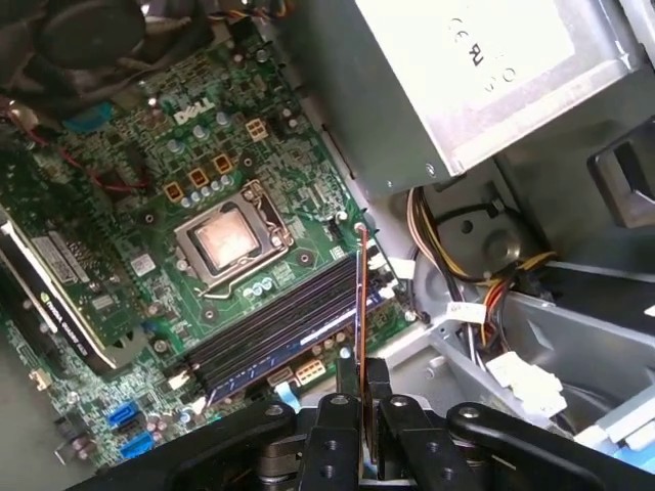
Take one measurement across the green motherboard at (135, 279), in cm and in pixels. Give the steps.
Actual span ~ 24.2 cm
Edges: (12, 343), (338, 176)
Span in the image = sqrt((338 - 12)**2 + (343 - 176)**2) = 366 px
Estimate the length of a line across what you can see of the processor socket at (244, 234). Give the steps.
Actual span ~ 6.8 cm
Edges: (191, 269), (277, 214)
Span in the image = sqrt((277 - 191)**2 + (269 - 214)**2) = 102 px
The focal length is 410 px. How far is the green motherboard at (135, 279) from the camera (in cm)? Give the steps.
Depth = focal length * actual span / span in the image = 410 * 24.2 / 366 = 27.1 cm
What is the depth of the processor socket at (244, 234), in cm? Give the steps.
Depth = focal length * actual span / span in the image = 410 * 6.8 / 102 = 27.3 cm
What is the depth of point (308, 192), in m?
0.276
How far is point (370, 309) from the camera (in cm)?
28.6
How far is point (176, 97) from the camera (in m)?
0.263
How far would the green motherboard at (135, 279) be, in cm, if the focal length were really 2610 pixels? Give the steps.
Depth = focal length * actual span / span in the image = 2610 * 24.2 / 366 = 172.6 cm
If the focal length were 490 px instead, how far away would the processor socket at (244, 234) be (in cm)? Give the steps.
Depth = focal length * actual span / span in the image = 490 * 6.8 / 102 = 32.7 cm
